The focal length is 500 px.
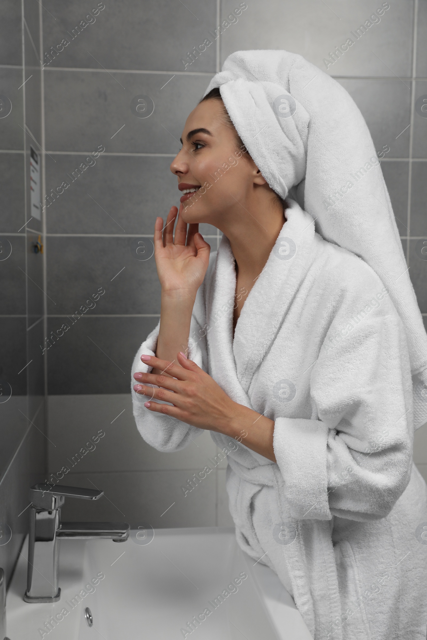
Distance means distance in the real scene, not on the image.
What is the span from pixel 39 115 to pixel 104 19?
35cm

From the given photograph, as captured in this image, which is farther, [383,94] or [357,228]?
[383,94]

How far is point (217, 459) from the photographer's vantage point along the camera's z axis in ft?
5.38

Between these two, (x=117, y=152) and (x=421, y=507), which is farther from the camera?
(x=117, y=152)

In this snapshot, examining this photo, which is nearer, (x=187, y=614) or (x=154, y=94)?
(x=187, y=614)

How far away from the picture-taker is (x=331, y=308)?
0.87 meters

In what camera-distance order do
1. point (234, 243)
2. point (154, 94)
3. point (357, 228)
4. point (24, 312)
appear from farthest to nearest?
point (154, 94)
point (24, 312)
point (234, 243)
point (357, 228)

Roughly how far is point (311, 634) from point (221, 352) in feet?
1.69

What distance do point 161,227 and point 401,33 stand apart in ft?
3.62

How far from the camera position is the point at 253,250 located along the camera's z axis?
103 centimetres

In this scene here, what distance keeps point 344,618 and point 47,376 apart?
1.09 meters

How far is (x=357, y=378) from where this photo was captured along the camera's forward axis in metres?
0.80

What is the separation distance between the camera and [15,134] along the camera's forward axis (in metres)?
1.14

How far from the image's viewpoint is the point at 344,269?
876 mm

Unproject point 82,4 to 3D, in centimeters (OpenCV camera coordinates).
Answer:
(-39, -93, 148)

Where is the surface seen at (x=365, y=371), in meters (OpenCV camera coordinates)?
(0.24, 0.08, 0.81)

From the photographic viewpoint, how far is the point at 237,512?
3.34 ft

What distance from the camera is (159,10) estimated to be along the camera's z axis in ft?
4.95

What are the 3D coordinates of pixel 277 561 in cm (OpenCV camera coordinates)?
(12, 45, 93)

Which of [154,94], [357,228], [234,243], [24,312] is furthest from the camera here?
[154,94]

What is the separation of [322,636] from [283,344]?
0.51 metres

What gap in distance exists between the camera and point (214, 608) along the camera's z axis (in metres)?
1.04

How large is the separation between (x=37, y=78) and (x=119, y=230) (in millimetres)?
489
